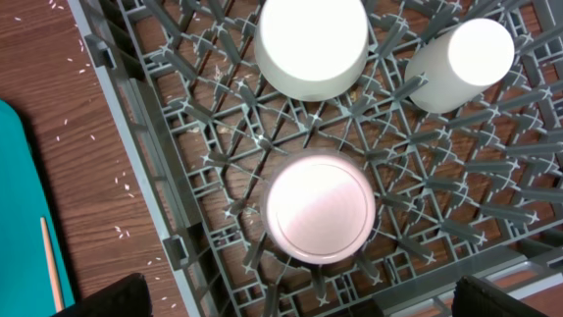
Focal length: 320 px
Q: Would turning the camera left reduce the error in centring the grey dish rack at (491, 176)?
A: no
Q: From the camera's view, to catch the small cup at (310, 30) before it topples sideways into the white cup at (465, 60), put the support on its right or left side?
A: right
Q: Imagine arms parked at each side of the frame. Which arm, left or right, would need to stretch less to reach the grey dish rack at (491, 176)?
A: right
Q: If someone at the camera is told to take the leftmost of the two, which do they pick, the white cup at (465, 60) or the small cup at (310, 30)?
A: the small cup
